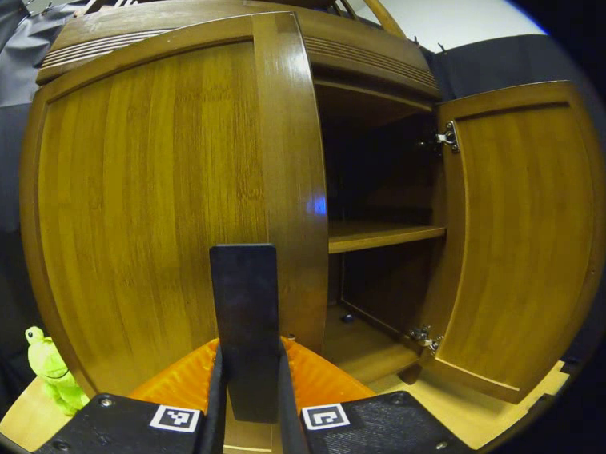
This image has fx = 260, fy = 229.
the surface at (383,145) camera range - 46 cm
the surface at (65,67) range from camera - 12 cm
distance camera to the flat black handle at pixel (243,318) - 10 cm
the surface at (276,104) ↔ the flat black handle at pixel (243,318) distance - 12 cm
